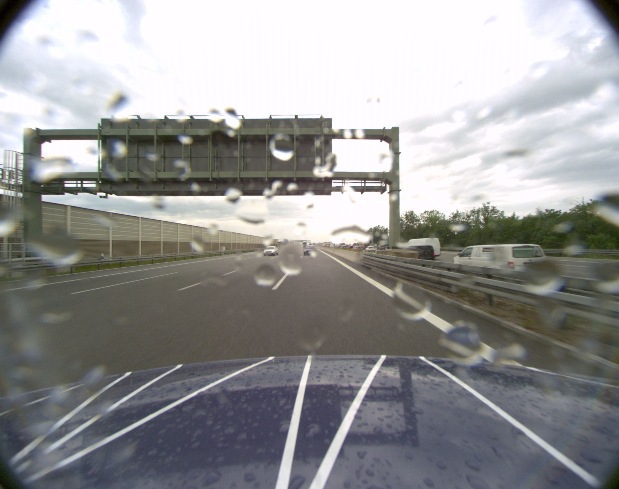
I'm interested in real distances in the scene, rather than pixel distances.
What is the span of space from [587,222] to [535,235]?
1023 cm

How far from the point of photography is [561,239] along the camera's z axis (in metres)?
54.4

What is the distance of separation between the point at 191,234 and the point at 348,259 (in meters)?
31.7

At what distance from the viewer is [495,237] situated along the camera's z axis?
67445 mm

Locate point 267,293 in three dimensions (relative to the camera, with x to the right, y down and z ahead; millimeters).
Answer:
(-1486, 1620, 7539)

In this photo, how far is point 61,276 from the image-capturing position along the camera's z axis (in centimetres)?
1498

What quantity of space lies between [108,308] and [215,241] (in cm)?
4595

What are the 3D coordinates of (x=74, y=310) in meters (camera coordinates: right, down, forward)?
(-6.48, 1.76, 5.98)

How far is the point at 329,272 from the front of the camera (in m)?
12.7

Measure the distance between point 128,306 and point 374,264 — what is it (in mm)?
10171

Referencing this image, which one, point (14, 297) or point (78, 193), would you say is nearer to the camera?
point (14, 297)

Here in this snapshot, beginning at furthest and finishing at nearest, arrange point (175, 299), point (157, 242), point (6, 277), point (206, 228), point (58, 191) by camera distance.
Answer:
point (206, 228)
point (157, 242)
point (58, 191)
point (6, 277)
point (175, 299)

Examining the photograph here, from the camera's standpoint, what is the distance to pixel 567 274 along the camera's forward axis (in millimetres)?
13882

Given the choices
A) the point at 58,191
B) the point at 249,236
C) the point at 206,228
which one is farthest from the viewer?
the point at 249,236

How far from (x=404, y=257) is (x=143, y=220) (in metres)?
31.6

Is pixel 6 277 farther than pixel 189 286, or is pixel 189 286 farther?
pixel 6 277

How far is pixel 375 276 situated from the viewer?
34.9ft

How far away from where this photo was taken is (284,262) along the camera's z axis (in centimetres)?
2066

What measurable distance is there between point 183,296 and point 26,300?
5494 millimetres

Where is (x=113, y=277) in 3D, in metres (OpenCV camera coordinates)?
(-11.81, 1.83, 13.04)

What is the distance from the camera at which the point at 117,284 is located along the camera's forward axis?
10.4m

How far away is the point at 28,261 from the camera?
14.7 m
